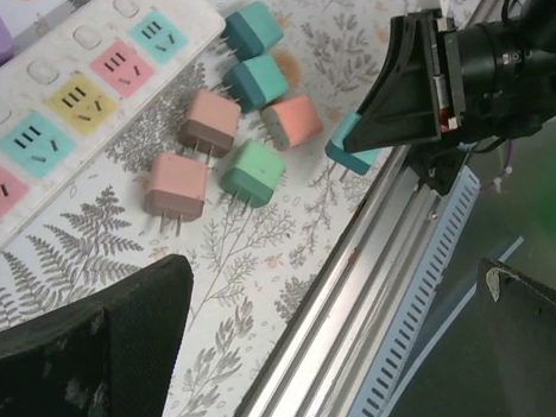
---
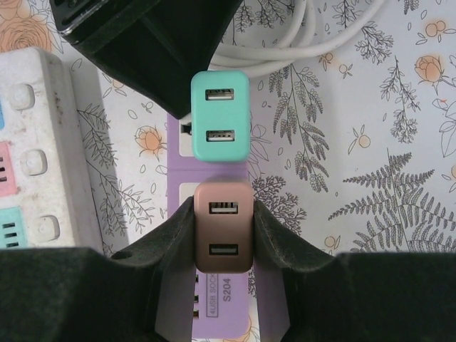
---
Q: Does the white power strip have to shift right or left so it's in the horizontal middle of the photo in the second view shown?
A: right
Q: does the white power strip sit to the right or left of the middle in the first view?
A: left
